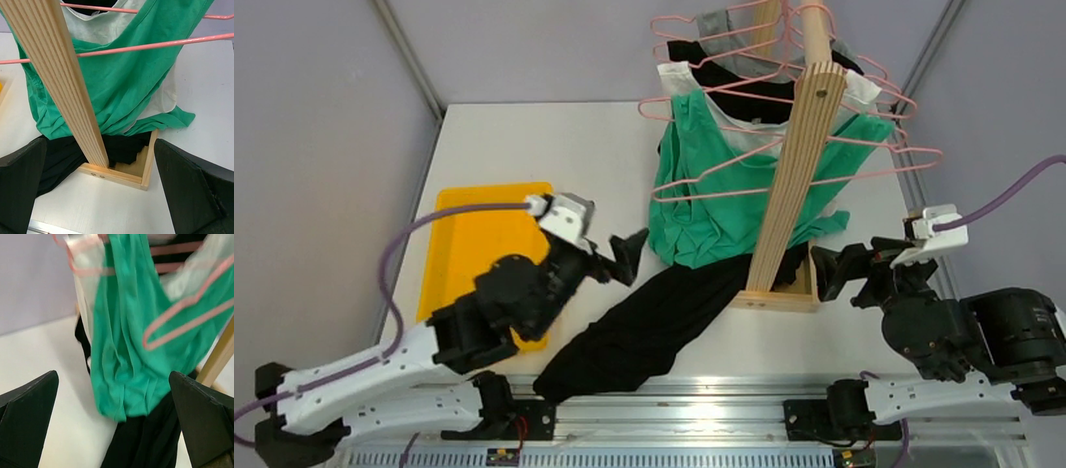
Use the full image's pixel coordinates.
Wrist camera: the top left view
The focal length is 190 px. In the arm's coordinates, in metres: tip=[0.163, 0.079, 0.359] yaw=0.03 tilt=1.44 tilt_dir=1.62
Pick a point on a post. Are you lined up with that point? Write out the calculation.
Post: at (61, 83)
Going straight down, the gripper lands at: (123, 207)
Offset right in the picture ≈ -0.045 m
Offset up in the picture ≈ 0.082 m
Picture right, in the arm's axes = (cos(yaw), sin(yaw)) = (cos(0.03), sin(0.03)) = (1.000, 0.030)
Picture up, in the arm's axes = (-sin(yaw), cos(yaw)) = (-0.030, 1.000)
Move = offset right × picture right + offset up × picture up = -0.045 × (1.000, 0.030) + 0.082 × (-0.030, 1.000) = (-0.047, 0.081) m
Goal = tip + move = (0.163, 0.079) + (-0.047, 0.081) = (0.116, 0.160) m
Length of the move = √((-0.047)² + 0.081²) = 0.094 m
Lined up (within 0.02 m)? 0.094 ≥ 0.02, so no
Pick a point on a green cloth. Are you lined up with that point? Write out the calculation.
Green cloth: at (129, 83)
Going straight down, the gripper lands at: (123, 207)
Offset right in the picture ≈ 0.034 m
Offset up in the picture ≈ 0.162 m
Picture right, in the arm's axes = (cos(yaw), sin(yaw)) = (cos(0.03), sin(0.03)) = (1.000, 0.030)
Picture up, in the arm's axes = (-sin(yaw), cos(yaw)) = (-0.030, 1.000)
Move = offset right × picture right + offset up × picture up = 0.034 × (1.000, 0.030) + 0.162 × (-0.030, 1.000) = (0.029, 0.163) m
Goal = tip + move = (0.163, 0.079) + (0.029, 0.163) = (0.192, 0.242) m
Length of the move = √(0.029² + 0.163²) = 0.166 m
Lined up (within 0.02 m)? 0.166 ≥ 0.02, so no
